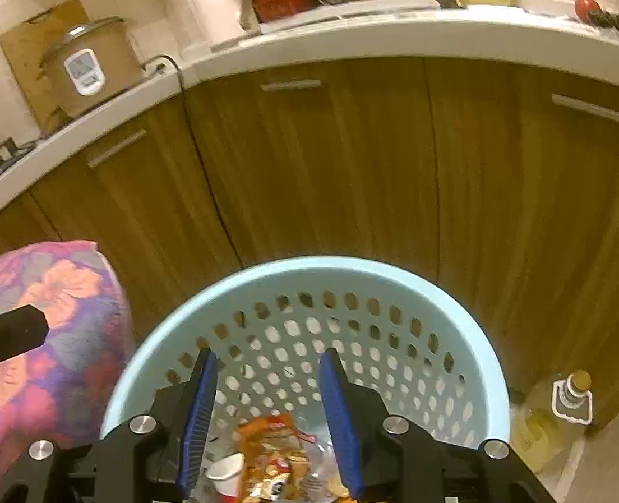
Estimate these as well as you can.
For the red-and-white paper cup near (225, 476) and the pale blue perforated basket near (485, 361), how much farther from the camera is the first in inches? Round it. Approx. 3 inches.
Not the pixel distance, the real one: how far is the pale blue perforated basket near (485, 361) from the red-and-white paper cup near (225, 476) in inches? Round it. Approx. 9 inches.
Estimate depth: the orange snack wrapper near (271, 460). (Unit: inches) Round it. Approx. 10 inches.
How far do you reckon the orange snack wrapper near (271, 460) is from the surface at (241, 139) in inches? Round it. Approx. 27 inches.
Quick one: the surface at (33, 60) or the surface at (217, 431), which is farther out from the camera? The surface at (33, 60).
How far into the scene is the surface at (448, 323), counting from the camera in inches? Round it. Approx. 9 inches.
please estimate depth for the surface at (241, 139)
(Unit: inches) Round it. Approx. 30 inches.
